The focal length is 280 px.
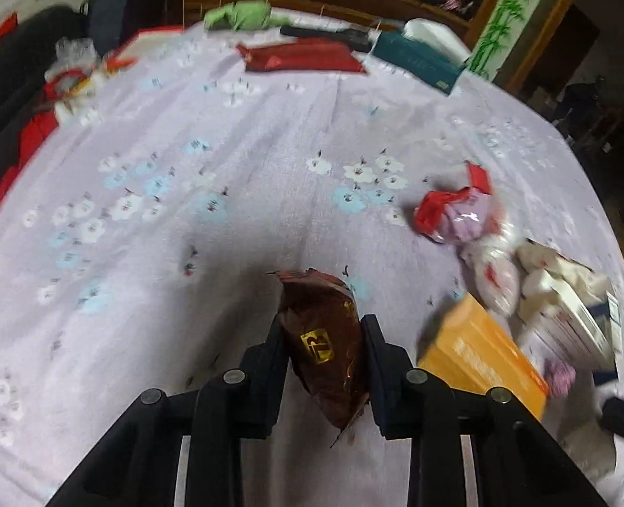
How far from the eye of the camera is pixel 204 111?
0.234 metres

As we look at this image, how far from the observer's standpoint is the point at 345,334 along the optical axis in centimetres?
9.9

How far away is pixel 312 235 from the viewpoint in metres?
0.188

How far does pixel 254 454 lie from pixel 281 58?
1.261ft

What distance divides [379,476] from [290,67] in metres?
0.400

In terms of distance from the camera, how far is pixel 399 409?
67 mm

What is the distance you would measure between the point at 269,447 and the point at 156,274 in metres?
0.119

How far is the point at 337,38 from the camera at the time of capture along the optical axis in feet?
1.191

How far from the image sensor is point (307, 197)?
20.3 cm

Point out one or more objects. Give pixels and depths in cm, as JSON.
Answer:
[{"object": "lilac floral bedspread", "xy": [190, 137], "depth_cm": 21.4}, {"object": "brown wrapper", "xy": [325, 348], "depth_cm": 9.6}]

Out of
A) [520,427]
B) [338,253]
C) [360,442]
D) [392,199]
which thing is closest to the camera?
[520,427]

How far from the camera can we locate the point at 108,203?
6.74 inches

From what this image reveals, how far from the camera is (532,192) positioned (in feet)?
0.929

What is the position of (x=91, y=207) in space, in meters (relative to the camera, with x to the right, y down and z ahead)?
(-0.171, -0.035, 0.167)

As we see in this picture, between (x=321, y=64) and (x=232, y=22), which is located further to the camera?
(x=232, y=22)

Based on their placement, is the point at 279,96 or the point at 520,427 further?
the point at 279,96

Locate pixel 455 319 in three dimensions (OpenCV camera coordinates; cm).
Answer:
(8.5, 4.0, 15.0)
